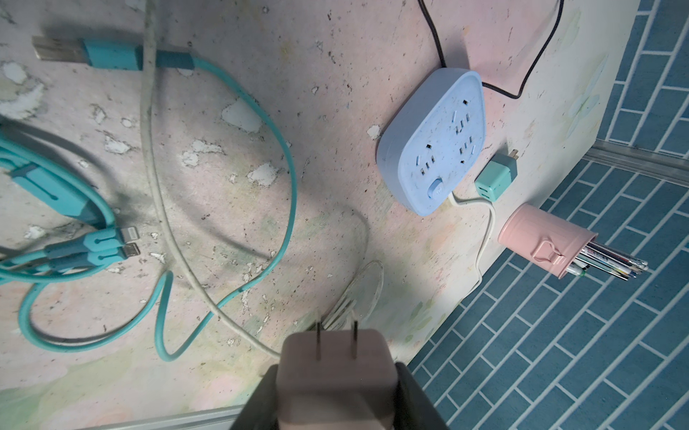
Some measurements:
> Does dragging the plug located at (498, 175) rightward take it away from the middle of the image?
yes
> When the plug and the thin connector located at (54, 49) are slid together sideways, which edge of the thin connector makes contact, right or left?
right
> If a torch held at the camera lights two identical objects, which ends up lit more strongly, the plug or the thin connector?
the thin connector
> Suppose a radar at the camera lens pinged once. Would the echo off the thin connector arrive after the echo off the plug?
no
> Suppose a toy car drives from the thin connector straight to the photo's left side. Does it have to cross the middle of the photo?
no
